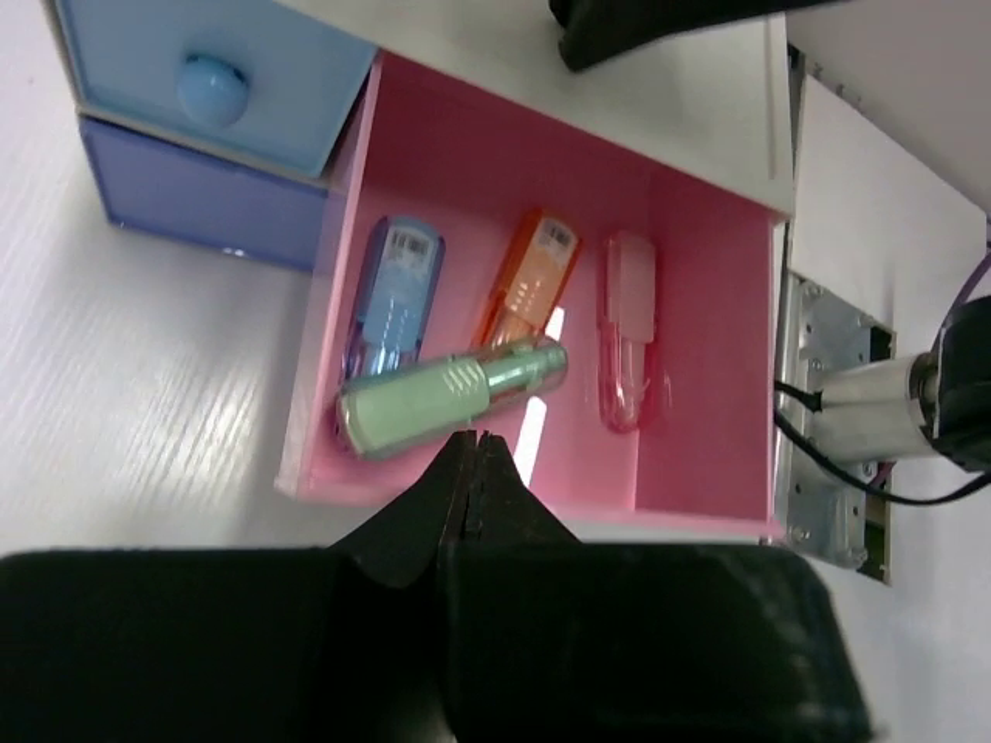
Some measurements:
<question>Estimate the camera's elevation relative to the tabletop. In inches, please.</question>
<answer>11.3 in.</answer>
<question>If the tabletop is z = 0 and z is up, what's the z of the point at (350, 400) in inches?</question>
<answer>4.0 in.</answer>
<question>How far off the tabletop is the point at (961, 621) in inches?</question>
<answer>0.0 in.</answer>
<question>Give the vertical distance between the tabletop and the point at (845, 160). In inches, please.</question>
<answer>0.0 in.</answer>
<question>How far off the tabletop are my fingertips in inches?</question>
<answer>5.9 in.</answer>
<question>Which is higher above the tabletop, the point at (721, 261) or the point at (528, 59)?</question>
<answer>The point at (528, 59).</answer>
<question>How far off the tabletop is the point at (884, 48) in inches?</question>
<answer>1.6 in.</answer>
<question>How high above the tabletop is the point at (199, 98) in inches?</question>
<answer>4.6 in.</answer>
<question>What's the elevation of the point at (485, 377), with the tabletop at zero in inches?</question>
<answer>4.1 in.</answer>
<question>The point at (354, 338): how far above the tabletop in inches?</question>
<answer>3.4 in.</answer>
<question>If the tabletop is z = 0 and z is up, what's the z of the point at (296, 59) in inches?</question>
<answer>5.5 in.</answer>
